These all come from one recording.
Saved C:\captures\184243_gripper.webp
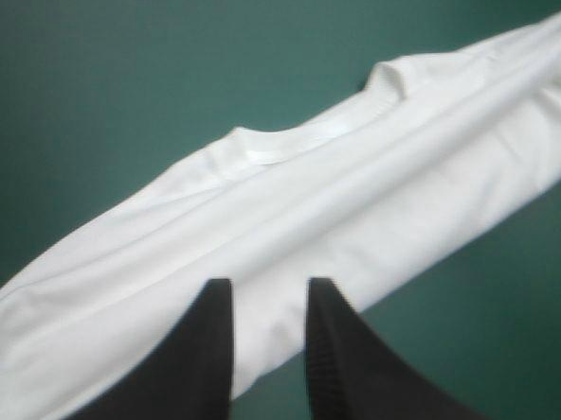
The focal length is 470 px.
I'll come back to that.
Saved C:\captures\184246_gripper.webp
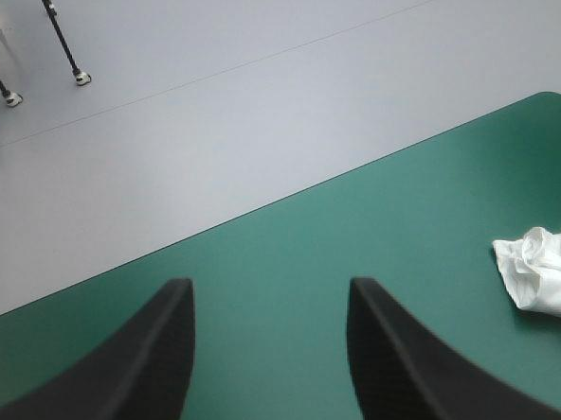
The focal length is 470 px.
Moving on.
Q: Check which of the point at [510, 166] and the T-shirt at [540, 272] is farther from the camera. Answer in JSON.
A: {"estimate": "point at [510, 166]"}
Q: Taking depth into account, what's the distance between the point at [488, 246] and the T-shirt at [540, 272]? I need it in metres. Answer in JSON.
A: {"estimate_m": 0.082}
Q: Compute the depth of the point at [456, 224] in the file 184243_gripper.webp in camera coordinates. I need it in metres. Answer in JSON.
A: {"estimate_m": 0.358}
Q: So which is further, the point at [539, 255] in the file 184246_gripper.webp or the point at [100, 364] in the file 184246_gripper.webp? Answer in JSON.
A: {"estimate": "point at [539, 255] in the file 184246_gripper.webp"}
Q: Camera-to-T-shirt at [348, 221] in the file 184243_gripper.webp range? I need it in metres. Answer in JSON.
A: {"estimate_m": 0.336}
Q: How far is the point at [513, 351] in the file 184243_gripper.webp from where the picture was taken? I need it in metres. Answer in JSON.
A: {"estimate_m": 0.351}
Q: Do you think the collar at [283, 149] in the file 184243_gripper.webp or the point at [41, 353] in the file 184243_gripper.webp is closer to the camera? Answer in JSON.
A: {"estimate": "point at [41, 353] in the file 184243_gripper.webp"}
